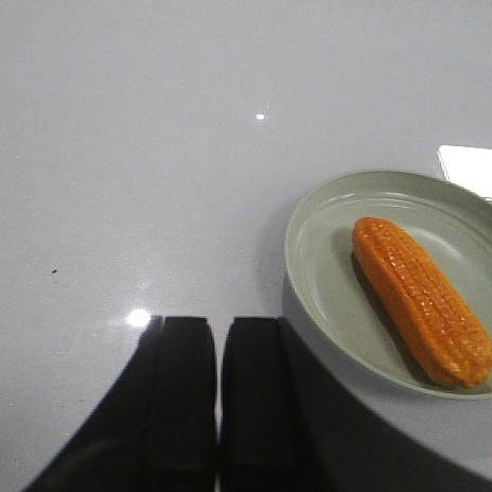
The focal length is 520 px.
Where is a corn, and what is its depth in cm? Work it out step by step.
Pixel: (443, 334)
Opposite edges: (358, 220), (479, 383)
Span in pixels = sqrt((479 - 358)**2 + (383 - 220)**2) = 203 px
Real span ~ 13.4 cm
Depth = focal length * real span / span in pixels = 520 * 13.4 / 203 = 34.3 cm
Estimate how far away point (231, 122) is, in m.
0.507
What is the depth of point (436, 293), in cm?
33.7
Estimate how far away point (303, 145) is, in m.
0.492
